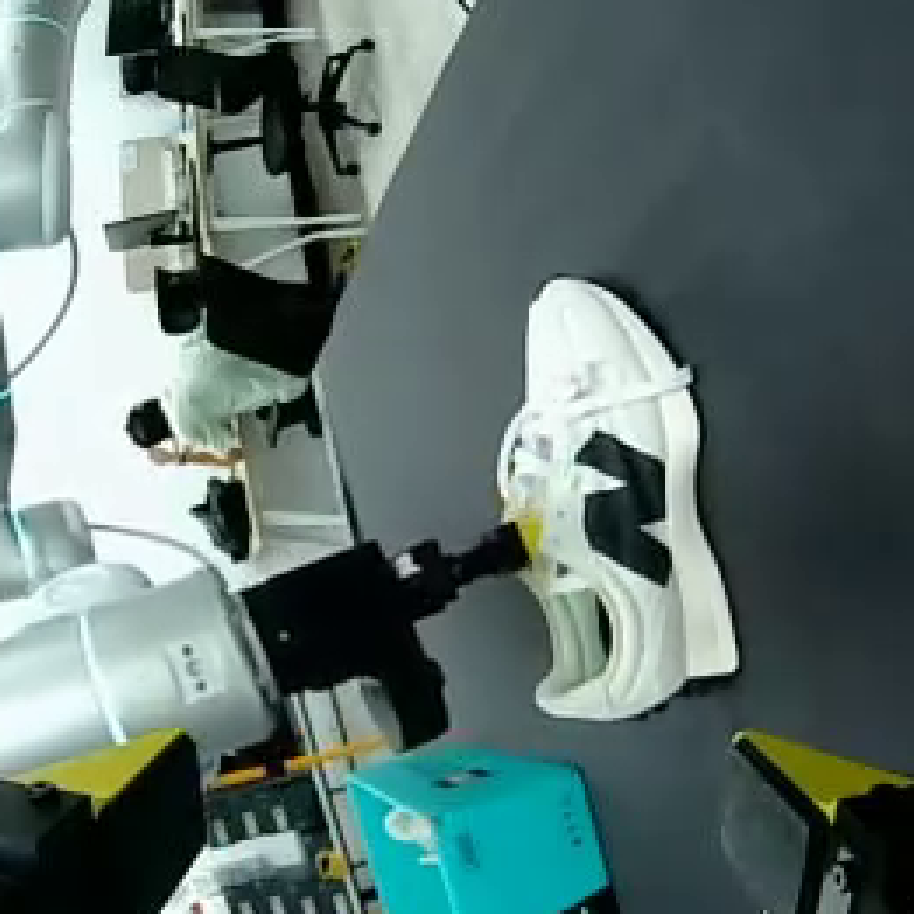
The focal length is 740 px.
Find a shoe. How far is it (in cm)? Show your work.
Position in the image: (600, 446)
Opposite edges: (570, 282), (642, 711)
Size in pixels = sqrt((642 - 570)^2 + (711 - 282)^2) = 435 px
Real size: about 27.5 cm
Distance from the camera = focal length * real size / size in pixels = 740 * 27.5 / 435 = 46.8 cm
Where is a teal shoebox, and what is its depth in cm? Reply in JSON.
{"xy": [492, 877], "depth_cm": 59.3}
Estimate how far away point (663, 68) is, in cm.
40.4
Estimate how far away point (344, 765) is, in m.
3.243
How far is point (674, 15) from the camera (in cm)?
38.2
